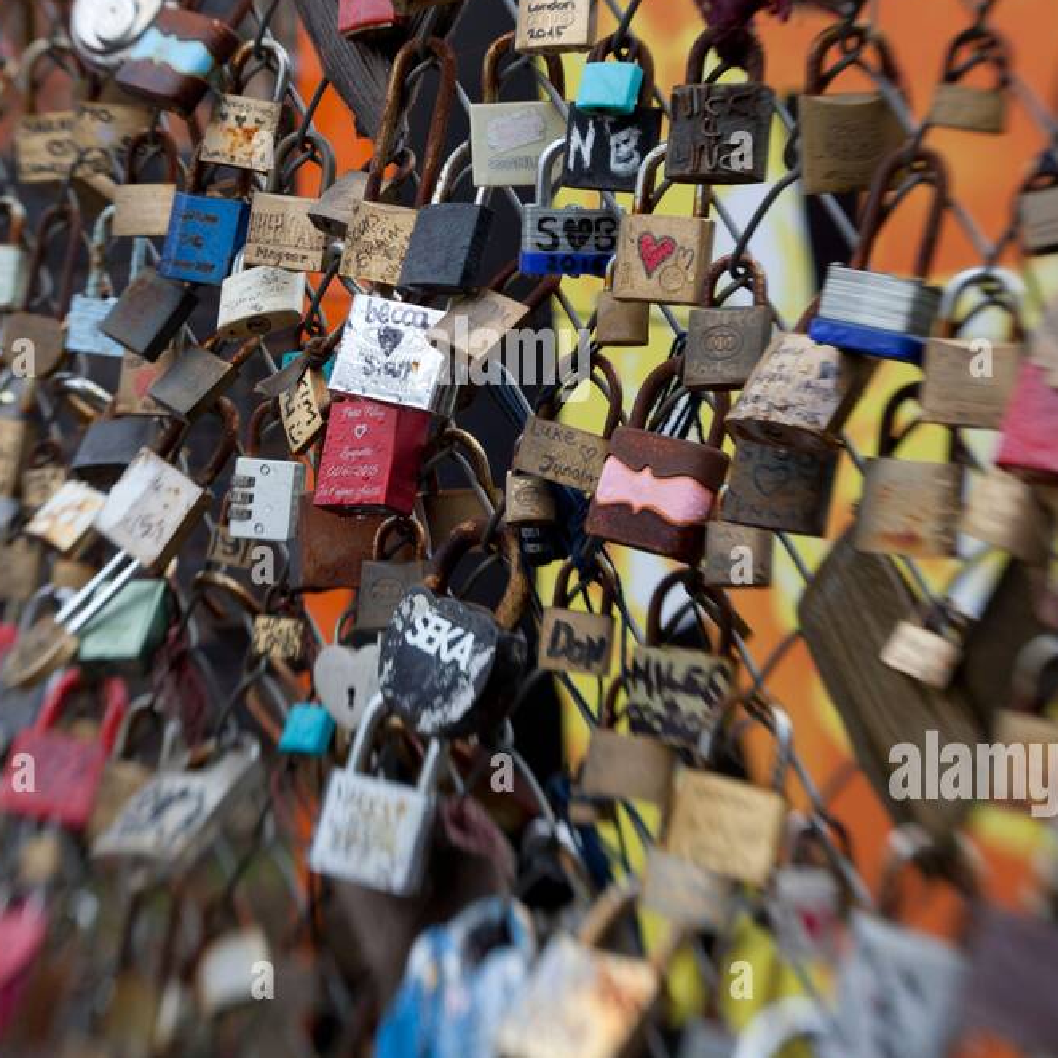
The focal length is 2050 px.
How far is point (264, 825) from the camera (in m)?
0.83
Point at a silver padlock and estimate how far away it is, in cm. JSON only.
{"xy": [886, 294], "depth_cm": 60.8}
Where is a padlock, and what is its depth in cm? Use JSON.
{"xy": [904, 980], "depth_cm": 61.6}
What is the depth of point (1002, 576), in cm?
61.2
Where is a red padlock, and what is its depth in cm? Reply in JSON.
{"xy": [658, 481], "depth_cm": 66.3}
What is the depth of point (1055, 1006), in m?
0.58
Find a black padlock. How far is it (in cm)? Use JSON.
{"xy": [720, 117], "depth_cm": 66.2}
